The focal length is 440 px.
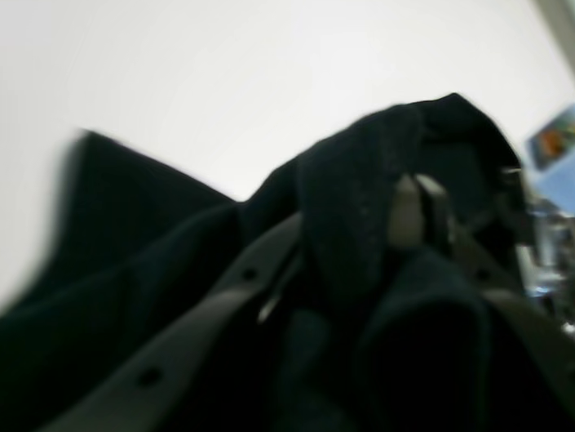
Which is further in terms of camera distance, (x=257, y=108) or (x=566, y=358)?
(x=257, y=108)

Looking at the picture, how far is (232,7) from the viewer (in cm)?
28.2

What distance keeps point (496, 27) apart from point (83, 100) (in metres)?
0.422

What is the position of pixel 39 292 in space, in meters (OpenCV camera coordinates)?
(-0.093, 0.030, 0.190)

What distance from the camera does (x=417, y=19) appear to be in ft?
1.261

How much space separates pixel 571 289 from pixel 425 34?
0.951 ft

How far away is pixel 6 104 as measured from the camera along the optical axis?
20.6 cm

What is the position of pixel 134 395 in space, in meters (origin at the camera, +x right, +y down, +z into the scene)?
(-0.020, 0.025, 0.065)

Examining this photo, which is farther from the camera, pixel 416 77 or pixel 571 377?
pixel 416 77

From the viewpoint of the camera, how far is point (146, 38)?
248 mm

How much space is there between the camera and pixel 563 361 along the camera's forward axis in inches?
2.39

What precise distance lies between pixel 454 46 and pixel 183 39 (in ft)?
0.869

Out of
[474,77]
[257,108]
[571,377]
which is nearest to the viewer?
[571,377]

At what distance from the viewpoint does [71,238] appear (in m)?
0.203

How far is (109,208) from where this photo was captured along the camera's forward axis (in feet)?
0.696

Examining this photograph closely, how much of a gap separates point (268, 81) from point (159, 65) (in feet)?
0.207

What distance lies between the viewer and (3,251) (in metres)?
0.191

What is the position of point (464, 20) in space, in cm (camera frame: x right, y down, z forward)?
(17.8, -19.8, 42.7)

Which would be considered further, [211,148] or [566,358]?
[211,148]

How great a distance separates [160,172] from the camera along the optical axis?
227mm

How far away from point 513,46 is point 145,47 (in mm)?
399

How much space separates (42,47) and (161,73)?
5.0cm

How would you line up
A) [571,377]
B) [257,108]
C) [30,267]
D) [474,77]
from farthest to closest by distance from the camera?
[474,77]
[257,108]
[30,267]
[571,377]
